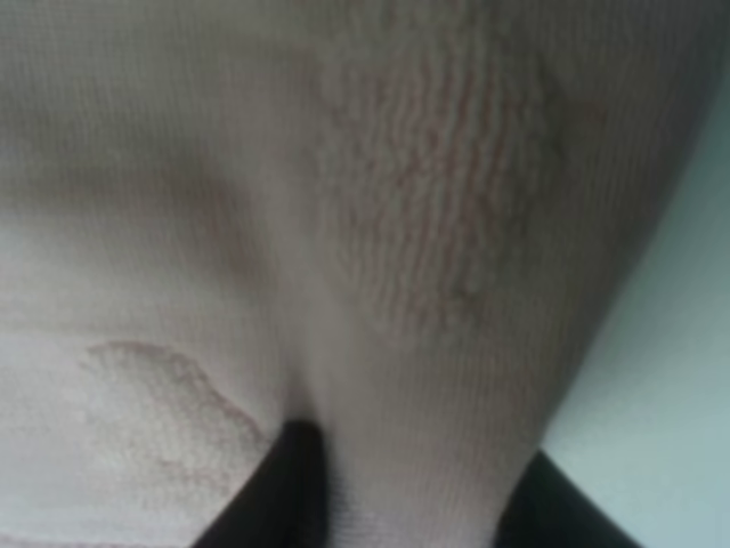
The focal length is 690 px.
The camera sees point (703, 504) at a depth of 117mm.
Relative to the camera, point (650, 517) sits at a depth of 118mm.
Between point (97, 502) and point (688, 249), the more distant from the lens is point (97, 502).
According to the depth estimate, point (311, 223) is 94mm from the camera.
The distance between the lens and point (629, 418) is 109mm.
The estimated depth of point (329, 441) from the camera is 106mm.
